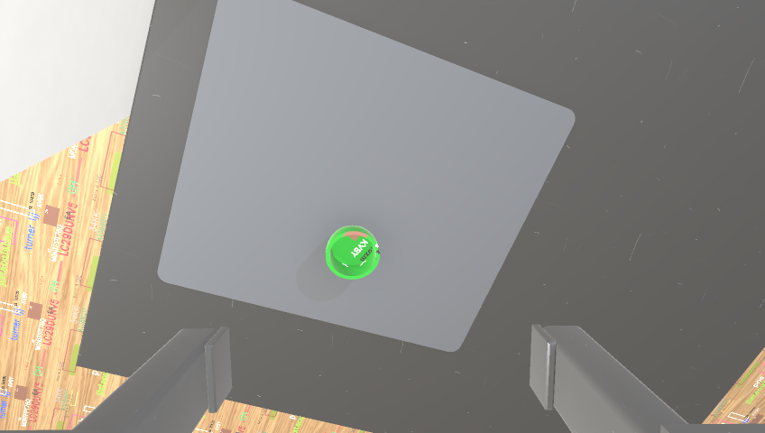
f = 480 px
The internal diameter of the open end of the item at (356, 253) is 2 inches.
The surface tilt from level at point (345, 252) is 0 deg.
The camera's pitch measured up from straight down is 24 deg.
